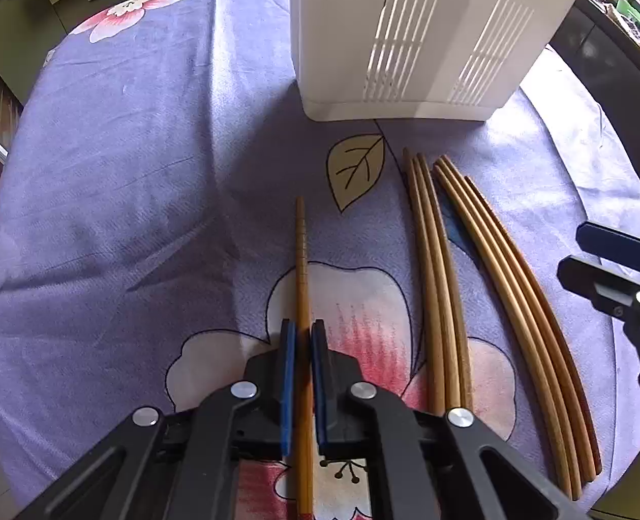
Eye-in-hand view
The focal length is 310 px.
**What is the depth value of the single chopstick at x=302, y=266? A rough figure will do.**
14 centimetres

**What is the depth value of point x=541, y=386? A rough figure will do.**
13 centimetres

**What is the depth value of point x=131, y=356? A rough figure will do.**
12 centimetres

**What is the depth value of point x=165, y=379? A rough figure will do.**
12 centimetres

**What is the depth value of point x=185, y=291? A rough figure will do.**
13 centimetres

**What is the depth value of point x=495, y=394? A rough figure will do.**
13 centimetres

